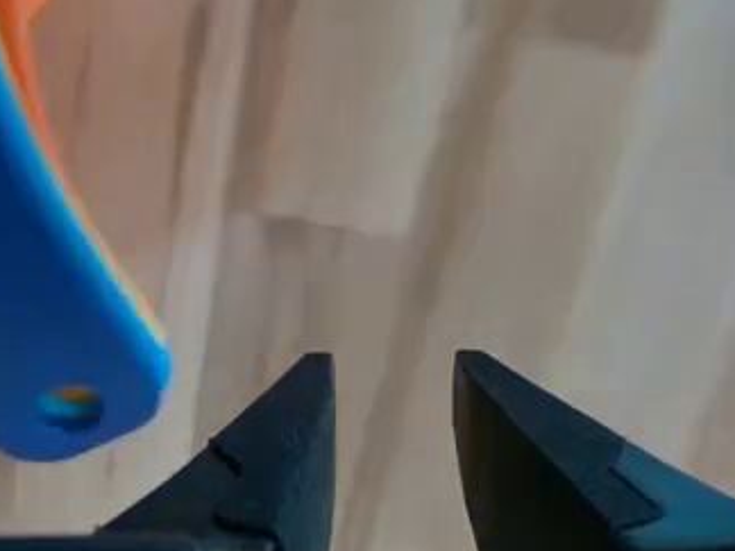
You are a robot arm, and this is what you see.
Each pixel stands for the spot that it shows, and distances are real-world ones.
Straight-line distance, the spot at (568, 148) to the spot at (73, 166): 11 cm.
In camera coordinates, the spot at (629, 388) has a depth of 20 cm.
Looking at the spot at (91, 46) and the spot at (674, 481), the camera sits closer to the spot at (674, 481).
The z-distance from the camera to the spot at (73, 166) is 16 cm.
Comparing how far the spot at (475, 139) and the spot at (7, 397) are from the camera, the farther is the spot at (475, 139).
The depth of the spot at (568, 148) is 17 cm.
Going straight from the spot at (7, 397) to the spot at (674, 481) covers 10 cm.
